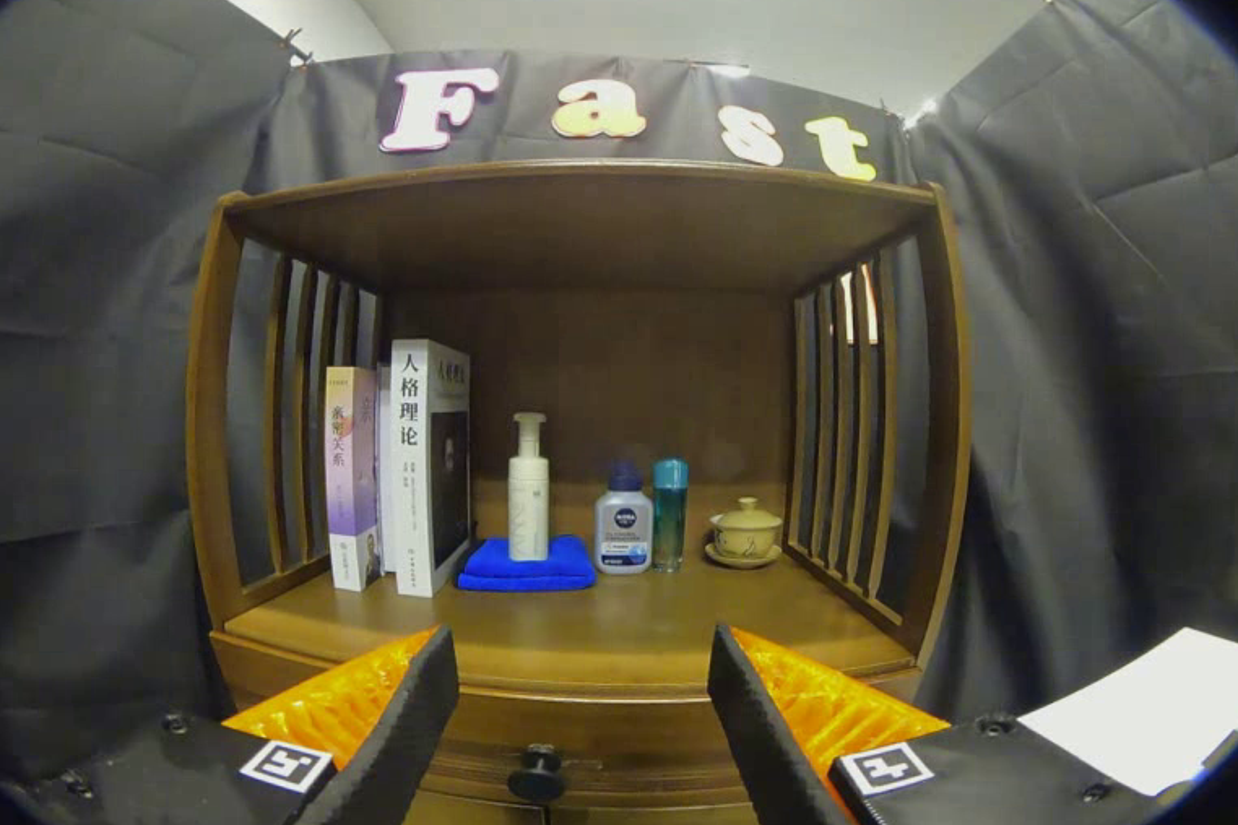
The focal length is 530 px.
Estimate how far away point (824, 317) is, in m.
0.542
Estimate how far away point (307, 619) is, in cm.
36.3
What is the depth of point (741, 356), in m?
0.640
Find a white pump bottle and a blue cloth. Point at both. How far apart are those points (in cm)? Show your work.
White pump bottle: at (530, 466), depth ≈ 54.5 cm
Blue cloth: at (488, 572), depth ≈ 48.0 cm
Gap across the image ≈ 11.6 cm
Depth gap = 54.5 − 48.0 = 6.5 cm
Straight-line distance = √(gap across the image² + depth gap²) = √(11.6² + 6.5²) = 13.3 cm
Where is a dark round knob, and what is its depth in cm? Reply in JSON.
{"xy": [538, 783], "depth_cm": 25.6}
